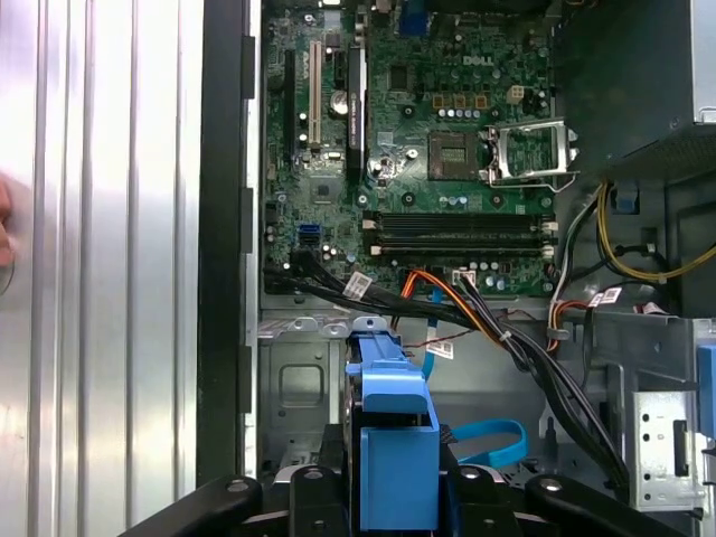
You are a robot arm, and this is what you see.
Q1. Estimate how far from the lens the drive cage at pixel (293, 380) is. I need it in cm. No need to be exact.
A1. 38 centimetres

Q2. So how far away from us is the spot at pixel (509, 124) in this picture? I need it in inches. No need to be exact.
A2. 14 inches

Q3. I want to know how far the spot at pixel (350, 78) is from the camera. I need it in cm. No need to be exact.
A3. 30 centimetres

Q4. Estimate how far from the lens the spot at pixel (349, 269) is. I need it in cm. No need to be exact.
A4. 37 centimetres

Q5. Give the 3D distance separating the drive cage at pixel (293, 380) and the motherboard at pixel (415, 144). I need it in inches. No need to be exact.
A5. 9 inches

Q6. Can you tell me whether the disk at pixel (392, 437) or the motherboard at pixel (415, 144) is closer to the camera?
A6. the disk

